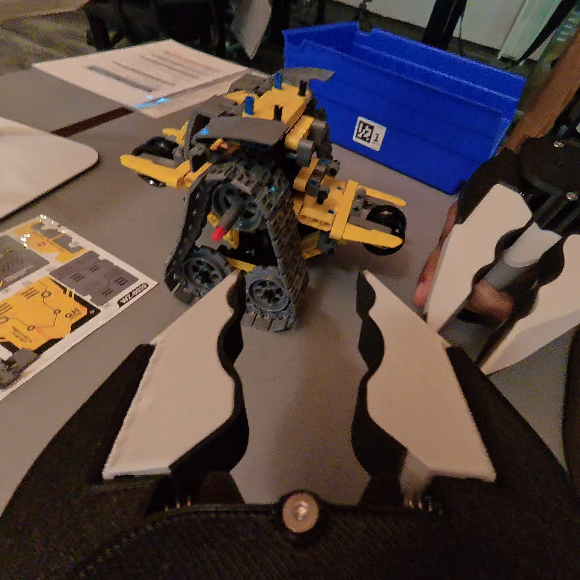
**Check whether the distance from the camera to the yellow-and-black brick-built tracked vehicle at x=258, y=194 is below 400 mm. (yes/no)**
yes

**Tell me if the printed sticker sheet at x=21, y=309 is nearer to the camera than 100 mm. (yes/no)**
no

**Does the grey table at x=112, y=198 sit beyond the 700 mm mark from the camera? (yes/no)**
no

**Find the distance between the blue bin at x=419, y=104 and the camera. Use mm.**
around 371 mm

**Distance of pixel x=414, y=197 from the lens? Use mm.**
around 397 mm

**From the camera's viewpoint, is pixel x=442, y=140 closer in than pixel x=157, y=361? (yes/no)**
no

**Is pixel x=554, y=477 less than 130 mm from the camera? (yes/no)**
yes

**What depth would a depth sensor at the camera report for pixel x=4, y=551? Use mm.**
around 50 mm

